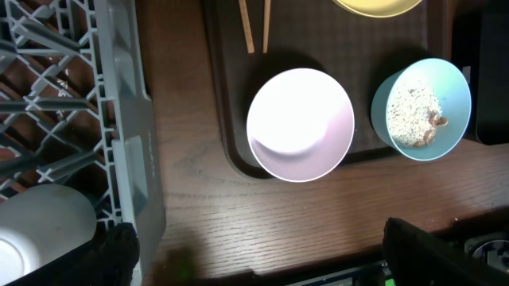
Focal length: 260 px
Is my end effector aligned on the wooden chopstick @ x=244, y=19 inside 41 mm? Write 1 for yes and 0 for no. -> 0
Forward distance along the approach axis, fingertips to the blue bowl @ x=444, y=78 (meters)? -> 0.250 m
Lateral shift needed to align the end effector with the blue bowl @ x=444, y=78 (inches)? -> right by 9.2 in
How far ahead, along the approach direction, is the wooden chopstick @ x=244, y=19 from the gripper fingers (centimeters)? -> 24.9 cm
